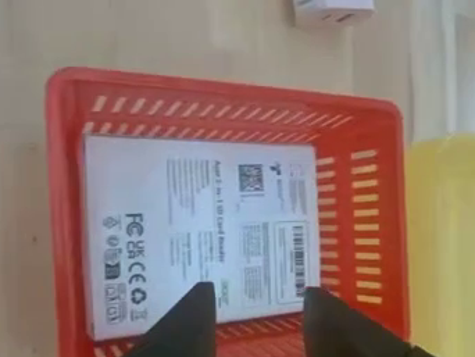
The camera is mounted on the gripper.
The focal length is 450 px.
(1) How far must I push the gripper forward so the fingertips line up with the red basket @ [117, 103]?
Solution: 7.5 cm.
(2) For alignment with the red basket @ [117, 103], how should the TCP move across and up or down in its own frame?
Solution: 5.0 cm left, 4.3 cm up.
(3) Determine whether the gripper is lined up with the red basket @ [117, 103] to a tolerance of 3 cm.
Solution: No.
